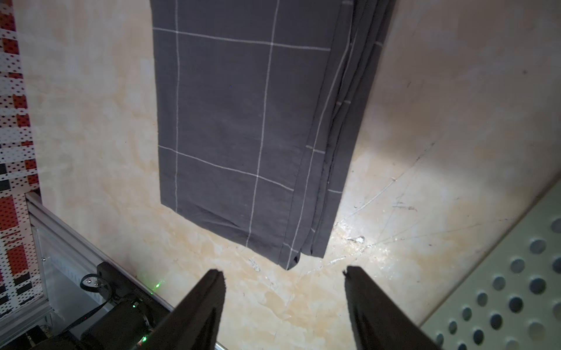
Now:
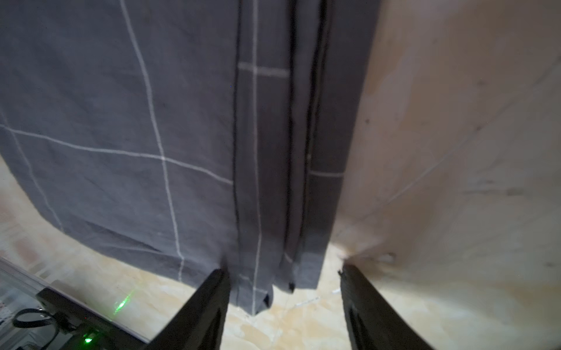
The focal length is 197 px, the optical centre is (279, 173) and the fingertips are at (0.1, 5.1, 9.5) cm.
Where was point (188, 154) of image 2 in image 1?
[272, 175]
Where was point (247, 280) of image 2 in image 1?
[287, 246]
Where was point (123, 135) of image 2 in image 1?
[241, 163]
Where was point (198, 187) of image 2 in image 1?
[273, 191]
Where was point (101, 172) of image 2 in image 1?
[222, 179]
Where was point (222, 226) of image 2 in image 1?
[281, 212]
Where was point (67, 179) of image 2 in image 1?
[199, 180]
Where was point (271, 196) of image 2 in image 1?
[307, 199]
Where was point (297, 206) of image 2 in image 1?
[319, 206]
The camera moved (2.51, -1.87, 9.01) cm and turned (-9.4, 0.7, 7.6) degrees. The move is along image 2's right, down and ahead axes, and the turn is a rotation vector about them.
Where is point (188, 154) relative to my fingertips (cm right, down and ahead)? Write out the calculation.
Same point in image 1: (272, 175)
Lens distortion: small
Corrected for the turn = (272, 175) rotated by (9.4, -0.7, -7.6) degrees = (268, 144)
Parallax in x = 268 - 188 = 80 px
Pixels from centre = 268 - 279 = -11 px
Depth = (focal length * move right - pixels from centre * move ahead) / parallax = (197 * 2.51 - (-11) * 9.01) / 80 = (494.47 - (-99.11)) / 80 = 593.58 / 80 = 7.4 cm
Right of the camera = (x - centre x) * depth / focal length = (188 - 279) * 7.4 / 197 = -3.4 cm
Down from the camera = (y - centre y) * depth / focal length = (154 - 173) * 7.4 / 197 = -0.7 cm
From the fingertips = (right, down, depth) - fingertips = (-3.4, -0.7, 7.4) - (0.1, 5.1, 9.5) = (-3.5, -5.8, -2.1) cm
Between the fingers? no
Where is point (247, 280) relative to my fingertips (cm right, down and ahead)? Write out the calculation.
Same point in image 1: (287, 246)
Lens distortion: small
Corrected for the turn = (287, 246) rotated by (9.4, -0.7, -7.6) degrees = (291, 210)
Parallax in y = 210 - 280 = -70 px
Pixels from centre = 210 - 173 = 37 px
Depth = (focal length * move down - pixels from centre * move ahead) / parallax = (197 * (-1.87) - 37 * 9.01) / (-70) = (-368.39 - 333.37) / (-70) = -701.76 / (-70) = 10.0 cm
Right of the camera ≈ -1.7 cm
Down from the camera ≈ 5.1 cm
From the fingertips = (right, down, depth) - fingertips = (-1.7, 5.1, 10.0) - (0.1, 5.1, 9.5) = (-1.8, 0.0, 0.5) cm
Between the fingers? yes
